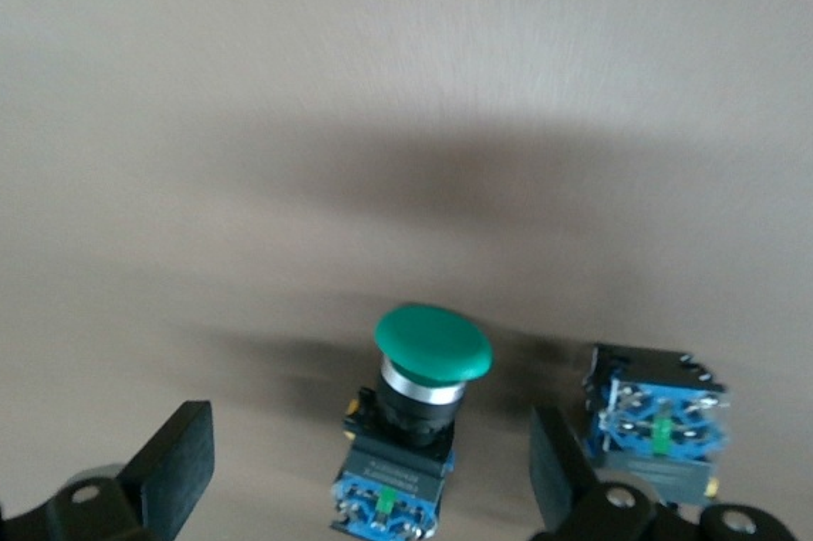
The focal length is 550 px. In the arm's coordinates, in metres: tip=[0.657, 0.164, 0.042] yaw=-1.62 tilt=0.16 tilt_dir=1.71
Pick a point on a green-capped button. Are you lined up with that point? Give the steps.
Green-capped button: at (429, 344)
Where the gripper would land: (384, 400)
Gap right in the picture ≈ 0.014 m
Gap up in the picture ≈ 0.019 m
Picture right, in the arm's axes = (cos(yaw), sin(yaw)) = (cos(-1.62), sin(-1.62)) = (-0.049, -0.999)
Picture up, in the arm's axes = (-sin(yaw), cos(yaw)) = (0.999, -0.049)
Move = gap right × picture right + gap up × picture up = 0.014 × (-0.049, -0.999) + 0.019 × (0.999, -0.049) = (0.018, -0.015) m
New position = tip + move = (0.657, 0.164) + (0.018, -0.015) = (0.675, 0.149) m
Distance to move = √(0.018² + (-0.015)²) = 0.023 m
Lined up (within 0.02 m)? 0.023 ≥ 0.02, so no
